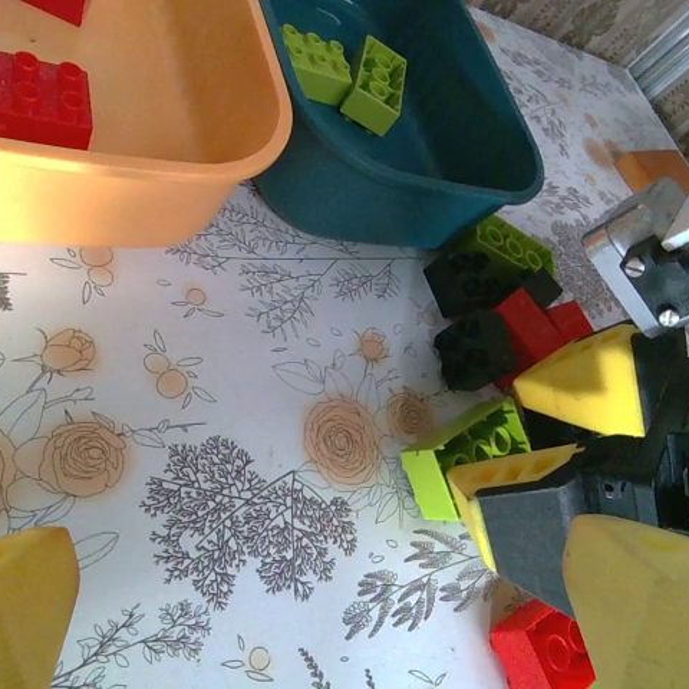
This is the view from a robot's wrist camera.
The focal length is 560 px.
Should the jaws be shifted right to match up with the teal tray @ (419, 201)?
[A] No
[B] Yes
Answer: [B] Yes
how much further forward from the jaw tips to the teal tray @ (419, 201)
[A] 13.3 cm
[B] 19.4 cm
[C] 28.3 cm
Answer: [B] 19.4 cm
